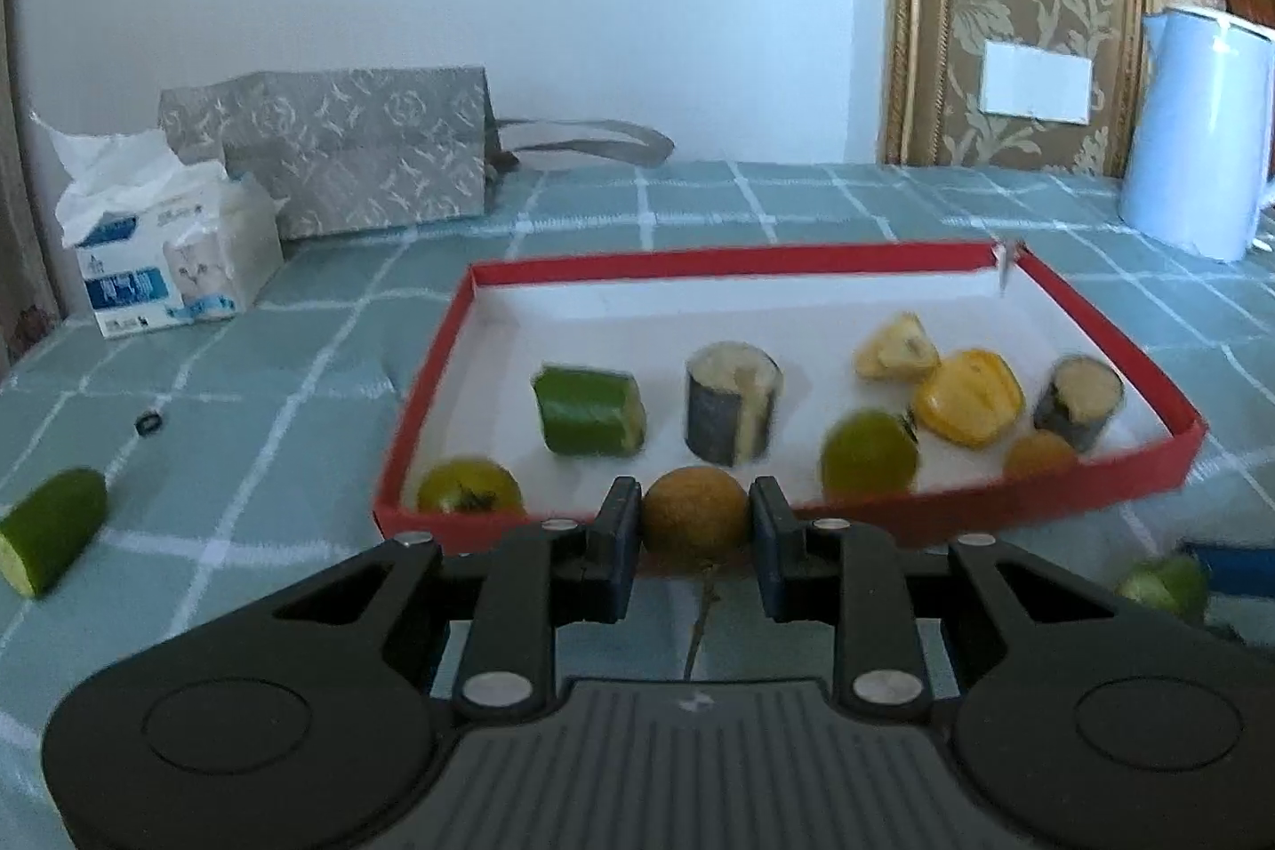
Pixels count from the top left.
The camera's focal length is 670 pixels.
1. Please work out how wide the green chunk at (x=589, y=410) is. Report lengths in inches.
1.6
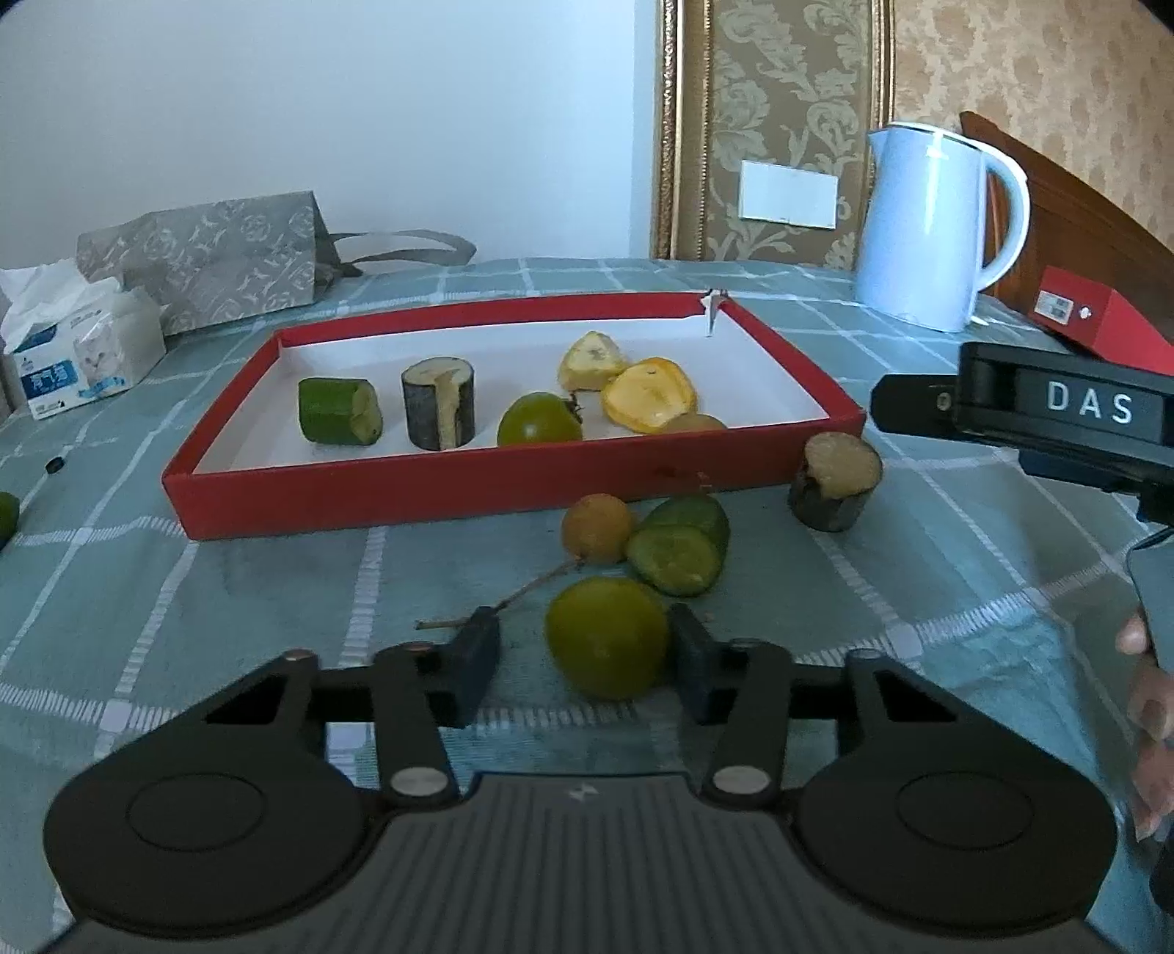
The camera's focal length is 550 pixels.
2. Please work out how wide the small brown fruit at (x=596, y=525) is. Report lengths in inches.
1.0
